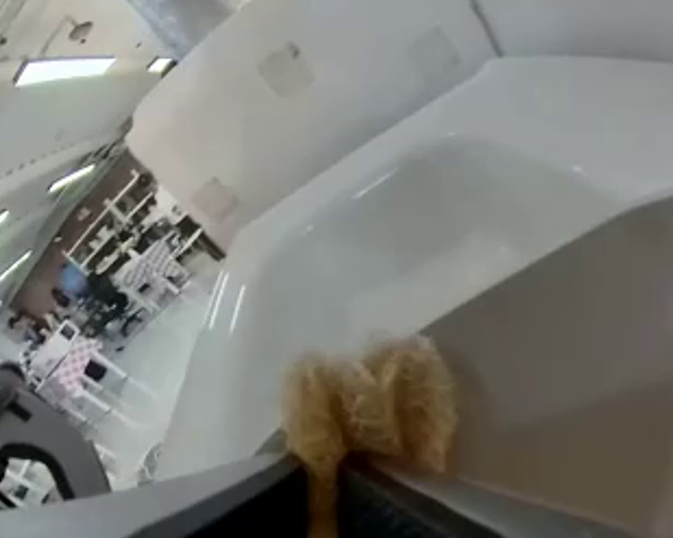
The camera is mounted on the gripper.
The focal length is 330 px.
### Which is farther from the spot the photo was taken from, the tan scrubber at pixel x=373, y=404 or pixel x=131, y=499?
The tan scrubber at pixel x=373, y=404

### How far does the camera sit from pixel x=567, y=105?
8.0 inches

### Tell me the distance from the viewpoint to pixel x=545, y=99.
8.9 inches

### Is pixel x=573, y=192 in front of pixel x=393, y=253, as seen from the camera?
Yes

### How far away does pixel x=488, y=59 sit from the point where this was shot?
15.2 inches

### Estimate the distance between the camera and pixel x=225, y=114.
16.6 inches

### Can you measure the tan scrubber at pixel x=373, y=404 to pixel x=393, y=253?
9.1 inches

### Taking depth into account, what's the distance between pixel x=573, y=192 and pixel x=488, y=59?
13.0 inches

